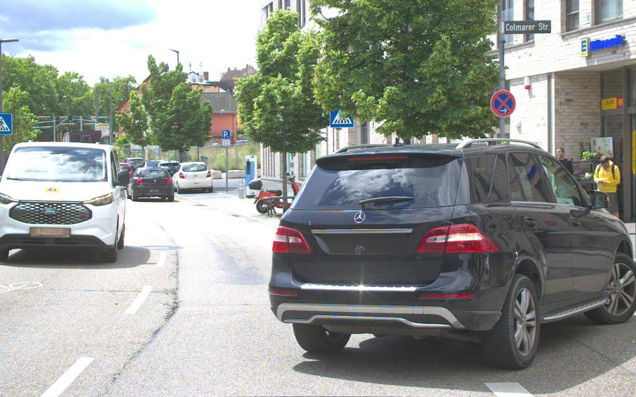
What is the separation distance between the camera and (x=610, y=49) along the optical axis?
25.3m

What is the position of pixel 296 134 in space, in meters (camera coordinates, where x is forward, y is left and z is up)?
(34.50, 0.58, 1.82)

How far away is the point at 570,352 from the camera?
9759 mm

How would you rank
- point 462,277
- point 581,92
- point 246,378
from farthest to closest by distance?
1. point 581,92
2. point 246,378
3. point 462,277

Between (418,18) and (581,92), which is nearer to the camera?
(418,18)

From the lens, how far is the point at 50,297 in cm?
1346

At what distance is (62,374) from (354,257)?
237cm

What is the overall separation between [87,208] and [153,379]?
935 centimetres

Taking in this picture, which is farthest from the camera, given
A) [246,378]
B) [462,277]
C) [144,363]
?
[144,363]

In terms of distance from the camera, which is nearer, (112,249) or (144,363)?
(144,363)

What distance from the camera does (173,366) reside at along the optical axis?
906 cm

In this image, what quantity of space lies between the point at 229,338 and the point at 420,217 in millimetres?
3224

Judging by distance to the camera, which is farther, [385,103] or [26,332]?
[385,103]

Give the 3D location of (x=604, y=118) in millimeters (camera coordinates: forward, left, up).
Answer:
(28310, -7187, 1879)

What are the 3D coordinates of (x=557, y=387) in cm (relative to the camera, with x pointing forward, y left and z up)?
(806, -172, -137)

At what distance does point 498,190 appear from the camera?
8.41m

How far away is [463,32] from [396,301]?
35.2 ft

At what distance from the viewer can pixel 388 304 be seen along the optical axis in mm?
7812

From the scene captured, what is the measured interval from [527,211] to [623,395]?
1.71 meters

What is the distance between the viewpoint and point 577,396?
7747mm

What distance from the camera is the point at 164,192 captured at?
1814 inches

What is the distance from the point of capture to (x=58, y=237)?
683 inches

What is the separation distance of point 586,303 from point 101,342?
4.34 metres
